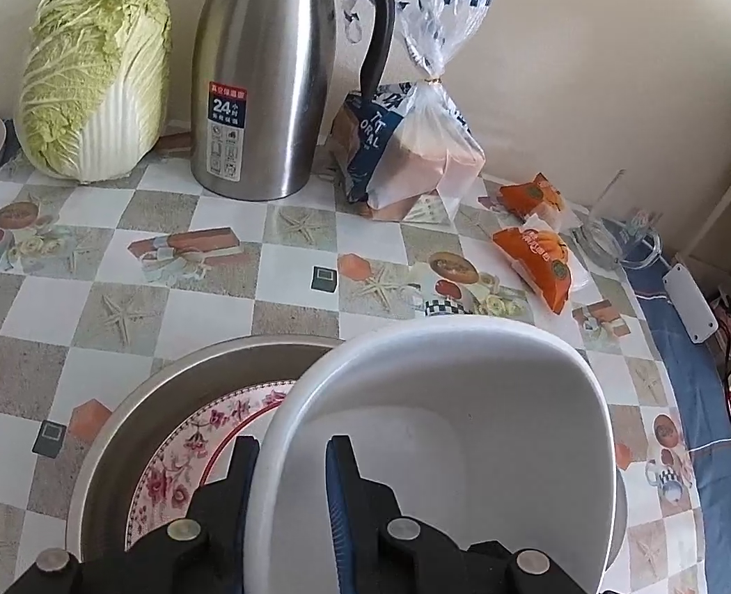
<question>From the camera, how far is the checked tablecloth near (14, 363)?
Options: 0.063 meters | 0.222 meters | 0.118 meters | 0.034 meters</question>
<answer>0.222 meters</answer>
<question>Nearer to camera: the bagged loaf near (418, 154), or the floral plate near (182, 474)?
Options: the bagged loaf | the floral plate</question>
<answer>the floral plate</answer>
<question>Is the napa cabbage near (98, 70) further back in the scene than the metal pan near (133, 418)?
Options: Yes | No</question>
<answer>Yes</answer>
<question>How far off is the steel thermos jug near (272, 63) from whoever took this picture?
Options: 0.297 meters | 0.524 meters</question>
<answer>0.297 meters</answer>
